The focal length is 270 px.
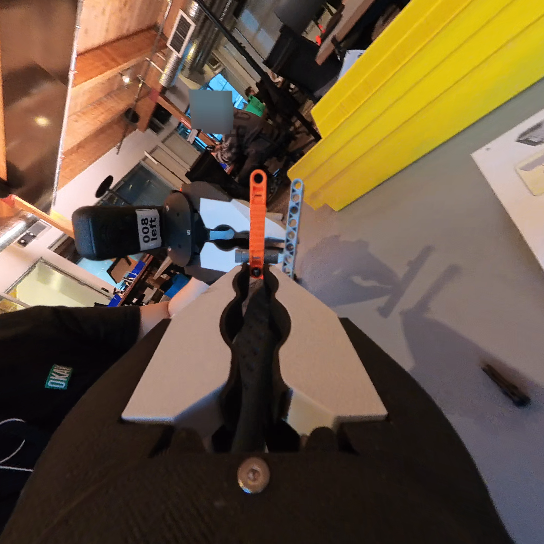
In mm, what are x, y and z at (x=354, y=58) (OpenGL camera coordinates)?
(353, 927, -1265)

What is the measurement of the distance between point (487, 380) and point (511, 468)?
0.143ft

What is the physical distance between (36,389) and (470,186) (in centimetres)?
55.3

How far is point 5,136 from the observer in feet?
10.692

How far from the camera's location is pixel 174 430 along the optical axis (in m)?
0.059

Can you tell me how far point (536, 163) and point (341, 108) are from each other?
0.349 m

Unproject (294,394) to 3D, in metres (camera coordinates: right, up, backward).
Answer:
(0.005, -0.032, -0.068)

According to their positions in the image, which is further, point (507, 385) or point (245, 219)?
point (245, 219)

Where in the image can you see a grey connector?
(243,255)

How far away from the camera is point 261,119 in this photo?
3.185 metres

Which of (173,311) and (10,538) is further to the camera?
(173,311)

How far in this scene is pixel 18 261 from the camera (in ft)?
14.183

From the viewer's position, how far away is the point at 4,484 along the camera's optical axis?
27.0cm

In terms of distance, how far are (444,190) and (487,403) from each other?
20.5 centimetres

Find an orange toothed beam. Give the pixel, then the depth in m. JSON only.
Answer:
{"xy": [257, 217], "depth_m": 0.139}

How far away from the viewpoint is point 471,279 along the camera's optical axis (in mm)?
203

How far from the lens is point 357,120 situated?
0.318 m

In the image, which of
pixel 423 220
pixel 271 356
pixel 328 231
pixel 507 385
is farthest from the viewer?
pixel 328 231

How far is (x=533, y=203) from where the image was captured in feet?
0.644
